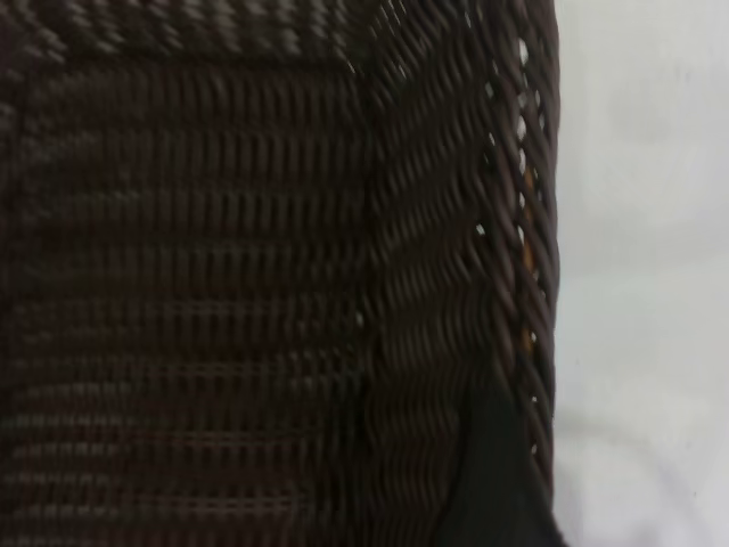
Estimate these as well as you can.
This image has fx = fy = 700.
[request] Estimate how far the spot at (117, 179) lies from the spot at (617, 18) in the physical scene.
(A) 0.14 m
(B) 0.23 m
(C) 0.38 m
[reply] (B) 0.23 m
[request] How far is the spot at (161, 157) from me, looking through this camera?
(A) 0.28 m
(B) 0.64 m
(C) 0.42 m
(D) 0.19 m
[reply] (A) 0.28 m
[request] Straight-line distance, the spot at (361, 277) to the spot at (161, 157)?
(A) 0.09 m
(B) 0.05 m
[reply] (A) 0.09 m
[request] Tell me the distance from the camera to the spot at (117, 179).
(A) 0.28 m
(B) 0.15 m
[reply] (A) 0.28 m
[request] Looking at this photo, what's the depth of the spot at (75, 140)?
(A) 0.18 m
(B) 0.12 m
(C) 0.28 m
[reply] (C) 0.28 m
[request] Give the depth of the spot at (361, 277) relative to the camera.
(A) 0.17 m
(B) 0.28 m
[reply] (B) 0.28 m
[request] Report the depth value at the spot at (646, 457).
(A) 0.29 m
(B) 0.45 m
(C) 0.18 m
(D) 0.12 m
[reply] (A) 0.29 m
